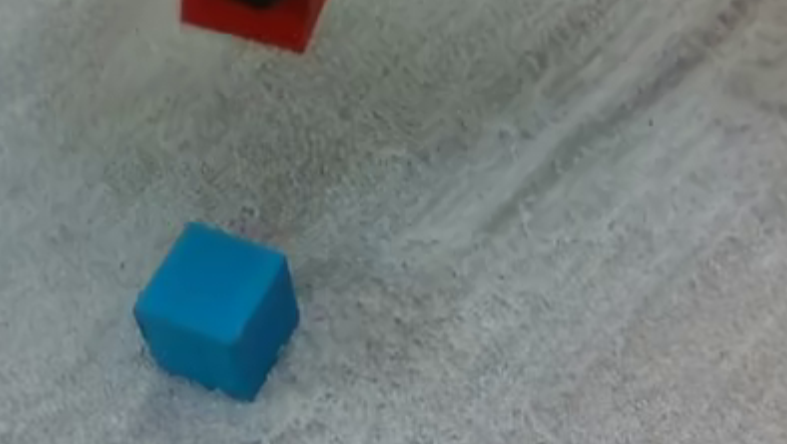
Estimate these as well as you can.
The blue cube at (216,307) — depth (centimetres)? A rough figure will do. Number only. 41
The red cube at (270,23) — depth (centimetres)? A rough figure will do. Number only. 36
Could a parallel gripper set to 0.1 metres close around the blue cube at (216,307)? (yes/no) yes
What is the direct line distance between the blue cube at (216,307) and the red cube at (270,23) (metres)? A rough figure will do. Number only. 0.10
